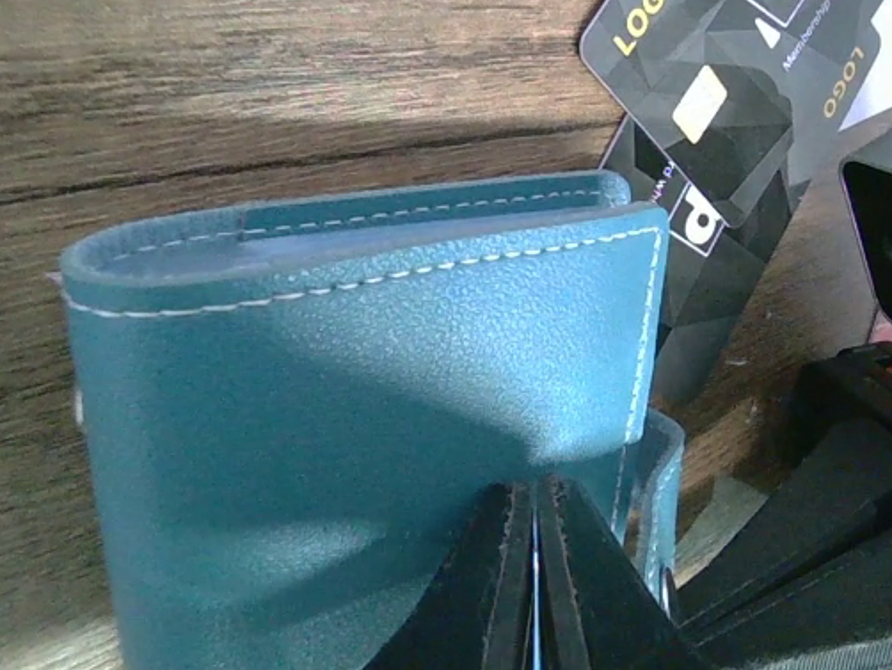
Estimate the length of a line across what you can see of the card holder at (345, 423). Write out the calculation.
Actual span ~ 7.2 cm
Edges: (90, 465), (649, 409)
Apparent span = sqrt((649 - 90)**2 + (465 - 409)**2) = 562 px
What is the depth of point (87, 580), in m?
0.083
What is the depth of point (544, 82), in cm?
9.9
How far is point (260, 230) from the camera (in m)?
0.077
